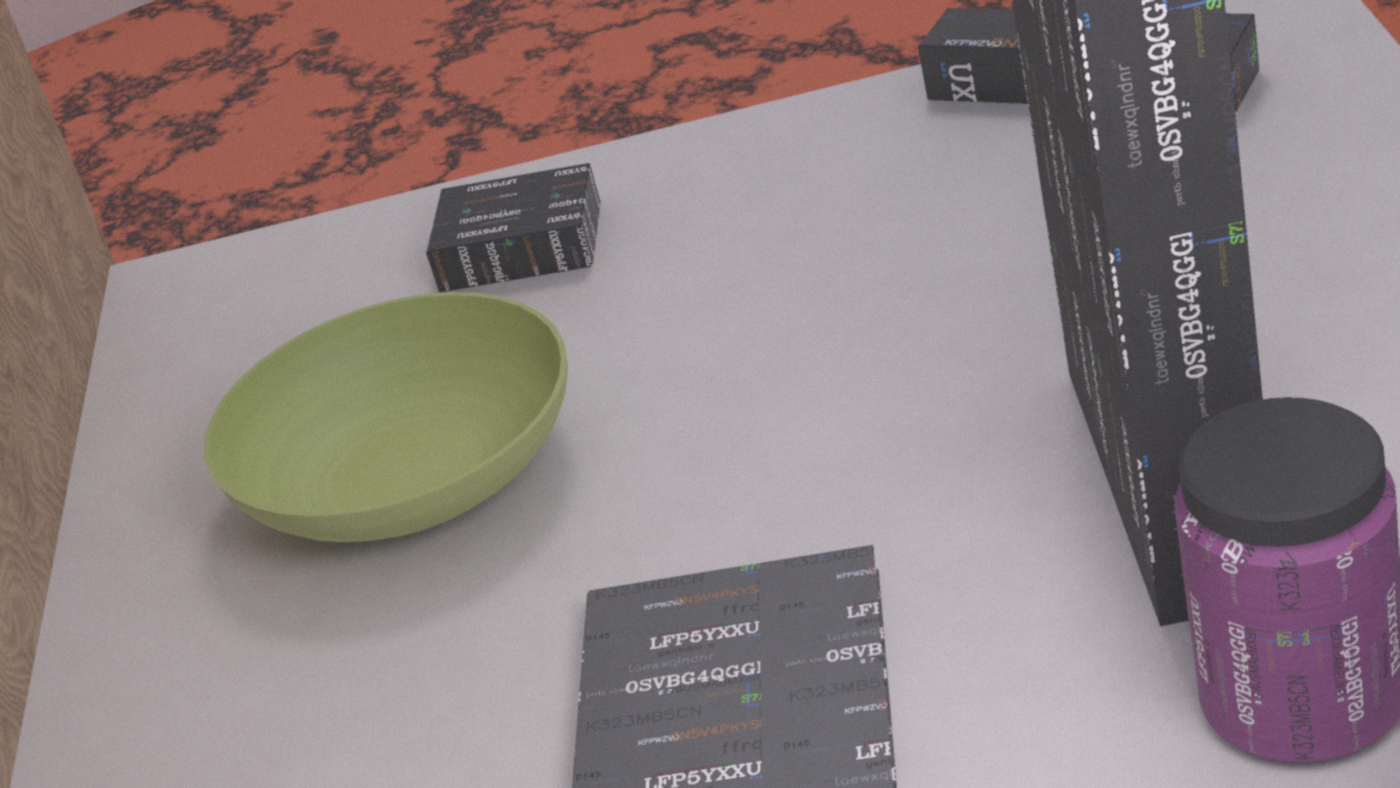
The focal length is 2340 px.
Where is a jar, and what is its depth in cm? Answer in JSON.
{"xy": [1292, 578], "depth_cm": 82.2}
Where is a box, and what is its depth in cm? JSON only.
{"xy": [514, 228], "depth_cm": 128.9}
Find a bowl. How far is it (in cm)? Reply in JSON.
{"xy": [389, 416], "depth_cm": 120.3}
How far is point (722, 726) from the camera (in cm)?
94.3
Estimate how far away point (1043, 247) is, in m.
1.210
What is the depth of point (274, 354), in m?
1.195
